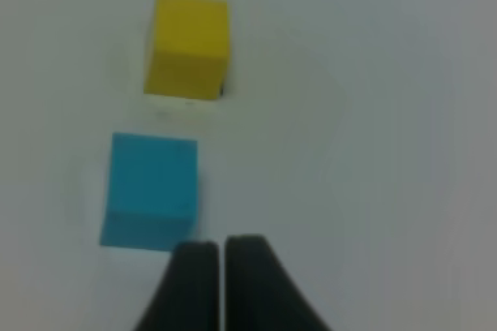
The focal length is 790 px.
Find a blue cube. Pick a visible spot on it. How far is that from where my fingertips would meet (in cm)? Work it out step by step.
Where the fingertips would meet: pixel (204, 276), depth ≈ 12.0 cm
Blue cube: pixel (153, 188), depth ≈ 35.7 cm
Ahead = object depth − fingertip depth = 35.7 − 12.0 = 23.7 cm
Right of the fingertips ≈ -1.8 cm
Down from the fingertips ≈ 1.9 cm
Total distance = √(ahead² + right² + down²) = √(23.7² + (-1.8)² + 1.9²) = 23.8 cm
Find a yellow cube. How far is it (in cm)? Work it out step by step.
Location: (188, 44)
Edges: (152, 42), (229, 52)
Size in pixels = √((229 − 152)² + (52 − 42)²) = 78 px
True size ≈ 4.1 cm
Depth = focal length × true size / size in pixels = 790 × 4.1 / 78 = 41.5 cm
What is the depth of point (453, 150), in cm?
45.0
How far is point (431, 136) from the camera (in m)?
0.45
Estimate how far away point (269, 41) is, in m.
0.47
